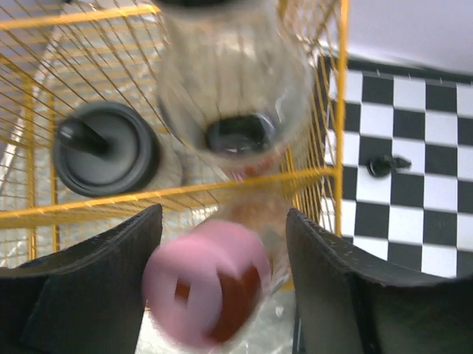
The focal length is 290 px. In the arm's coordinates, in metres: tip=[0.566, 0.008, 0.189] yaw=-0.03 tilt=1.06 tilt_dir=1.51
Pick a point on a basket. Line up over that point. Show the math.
Basket: pixel (68, 57)
Going straight down, the gripper lands at: (223, 222)
Error right in the image ≈ -0.185 m
Error up in the image ≈ 0.188 m
Image right, in the arm's axes = (cos(yaw), sin(yaw)) = (cos(-0.03), sin(-0.03)) = (1.000, -0.030)
Image up, in the arm's axes = (-sin(yaw), cos(yaw)) = (0.030, 1.000)
Move = error right × image right + error up × image up = -0.185 × (1.000, -0.030) + 0.188 × (0.030, 1.000) = (-0.179, 0.194) m
New position = tip + move = (0.566, 0.008) + (-0.179, 0.194) = (0.387, 0.202) m
Length of the move = √((-0.179)² + 0.194²) = 0.264 m
Lined up already (within 0.02 m)? 0.264 ≥ 0.02, so no
